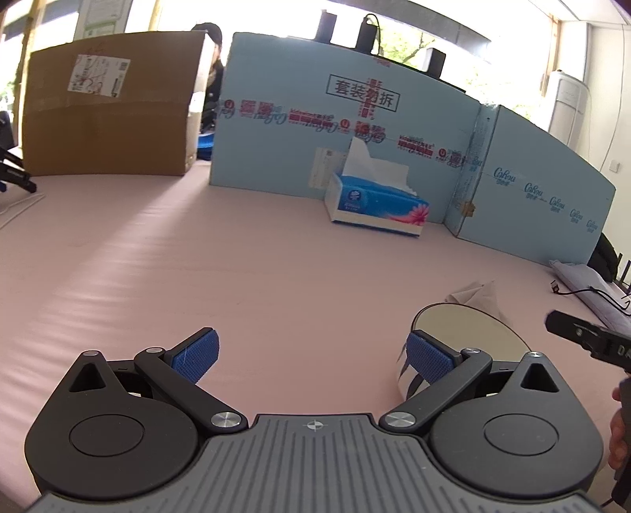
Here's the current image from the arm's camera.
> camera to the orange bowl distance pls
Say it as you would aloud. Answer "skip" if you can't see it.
skip
> Is there a brown carton in this image?
yes
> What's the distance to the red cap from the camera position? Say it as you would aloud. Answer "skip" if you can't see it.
skip
